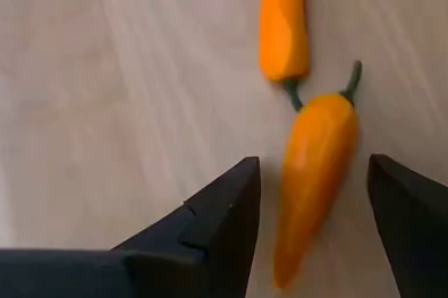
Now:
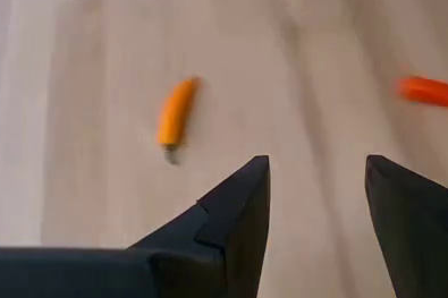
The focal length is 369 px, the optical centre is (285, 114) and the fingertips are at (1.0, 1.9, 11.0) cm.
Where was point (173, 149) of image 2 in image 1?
[297, 86]
